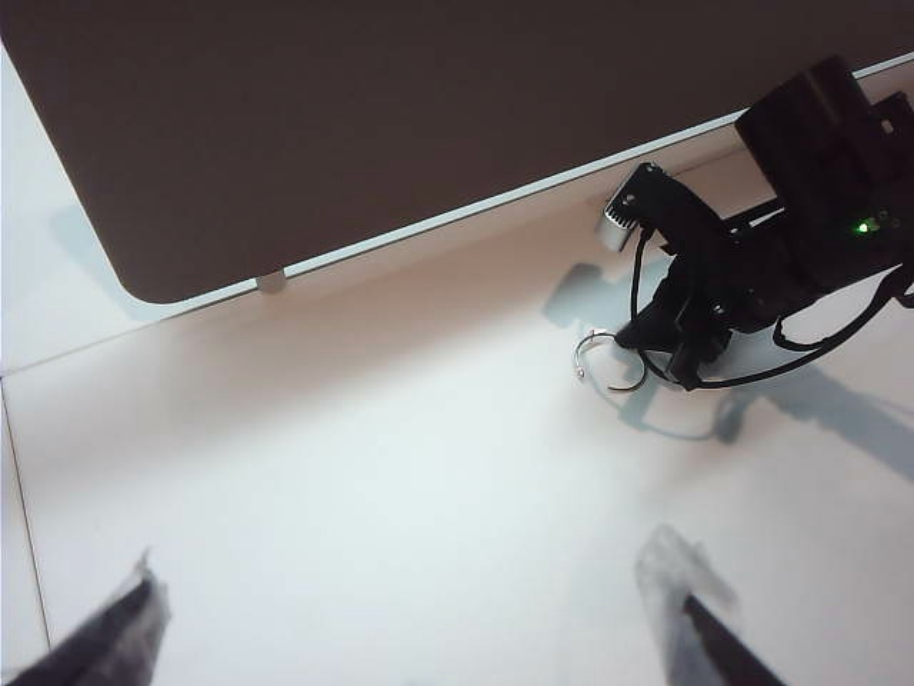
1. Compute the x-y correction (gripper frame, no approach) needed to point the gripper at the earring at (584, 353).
Right by 9.5 cm, then down by 16.8 cm
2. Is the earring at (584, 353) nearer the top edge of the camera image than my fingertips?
Yes
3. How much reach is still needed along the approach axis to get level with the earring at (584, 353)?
36.9 cm
